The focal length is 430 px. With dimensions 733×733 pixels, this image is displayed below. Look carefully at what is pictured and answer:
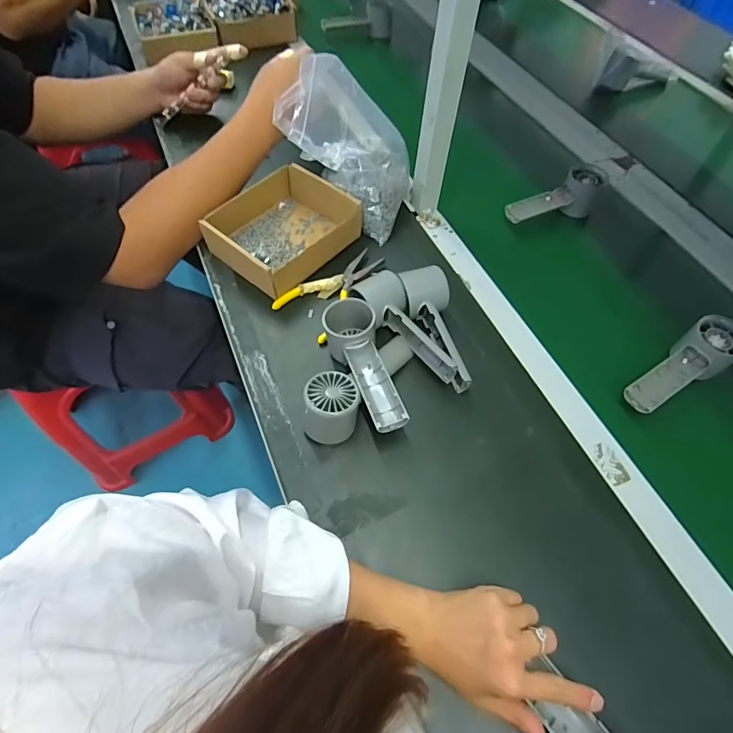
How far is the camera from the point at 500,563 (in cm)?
41.1

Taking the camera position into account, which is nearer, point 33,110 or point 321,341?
point 321,341

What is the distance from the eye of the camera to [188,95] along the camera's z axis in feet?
2.362

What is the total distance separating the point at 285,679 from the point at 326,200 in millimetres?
565

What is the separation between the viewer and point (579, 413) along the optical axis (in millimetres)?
465

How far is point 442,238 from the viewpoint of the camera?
0.617m

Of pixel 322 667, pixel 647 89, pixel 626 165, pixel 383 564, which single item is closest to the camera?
pixel 322 667

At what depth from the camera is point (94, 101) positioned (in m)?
0.761

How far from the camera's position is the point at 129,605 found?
6.57 inches

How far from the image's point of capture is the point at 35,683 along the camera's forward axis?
0.119m

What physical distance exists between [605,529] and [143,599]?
0.408m

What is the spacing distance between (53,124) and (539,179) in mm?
875

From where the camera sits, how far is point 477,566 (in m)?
0.408

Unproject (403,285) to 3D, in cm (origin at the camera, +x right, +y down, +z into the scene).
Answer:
(4.3, -9.3, 49.7)

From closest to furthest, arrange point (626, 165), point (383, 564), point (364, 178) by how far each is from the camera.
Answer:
point (383, 564)
point (364, 178)
point (626, 165)

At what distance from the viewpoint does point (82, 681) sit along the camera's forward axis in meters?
0.125

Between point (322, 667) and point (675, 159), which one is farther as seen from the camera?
point (675, 159)

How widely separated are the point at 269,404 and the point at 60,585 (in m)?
0.314

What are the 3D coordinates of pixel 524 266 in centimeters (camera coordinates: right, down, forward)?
(22.6, -14.2, 61.2)

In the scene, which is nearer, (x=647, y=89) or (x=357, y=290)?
(x=357, y=290)

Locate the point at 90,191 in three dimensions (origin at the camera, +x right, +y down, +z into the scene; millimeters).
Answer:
(-334, -210, 536)

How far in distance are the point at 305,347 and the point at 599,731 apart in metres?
0.434

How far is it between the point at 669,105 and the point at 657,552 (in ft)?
3.200
